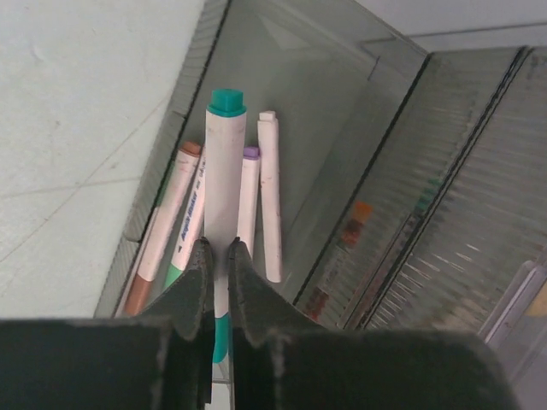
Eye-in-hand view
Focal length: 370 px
The axial distance from the jaws to the white marker at column 267, row 117 is eleven centimetres.
In the photo, the white marker at column 267, row 117 is found to the right of the gripper.
